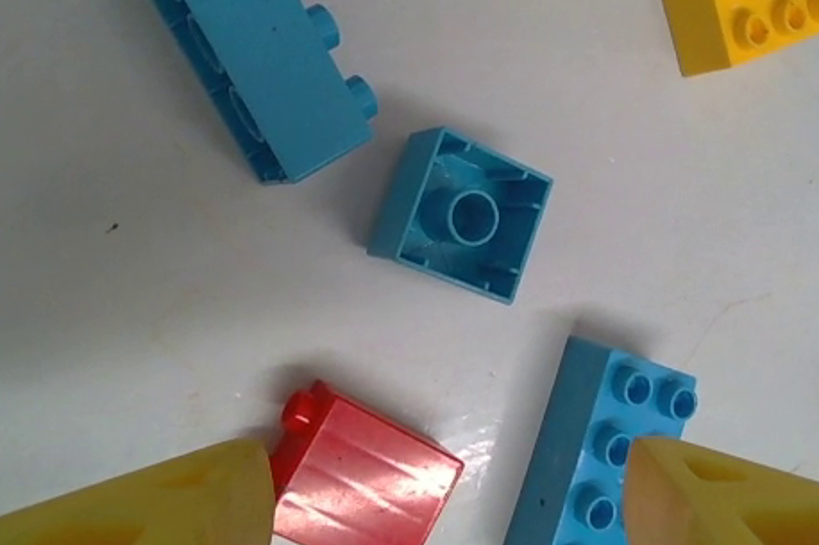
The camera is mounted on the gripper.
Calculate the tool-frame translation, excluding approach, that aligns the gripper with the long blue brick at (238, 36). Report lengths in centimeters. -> 3.8cm to the left, 4.6cm up
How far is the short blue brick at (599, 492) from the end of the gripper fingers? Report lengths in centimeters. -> 9.7cm
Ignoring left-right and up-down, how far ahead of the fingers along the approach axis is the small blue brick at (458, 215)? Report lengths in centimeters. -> 7.9cm
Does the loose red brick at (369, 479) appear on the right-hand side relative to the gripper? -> No
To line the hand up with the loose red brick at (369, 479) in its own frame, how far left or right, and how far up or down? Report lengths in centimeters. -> 1.7cm to the left, 4.9cm down
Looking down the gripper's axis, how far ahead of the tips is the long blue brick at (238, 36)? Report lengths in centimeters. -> 6.0cm
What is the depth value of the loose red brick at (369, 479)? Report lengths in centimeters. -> 15.6cm
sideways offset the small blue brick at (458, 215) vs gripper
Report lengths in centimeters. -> 0.3cm to the right
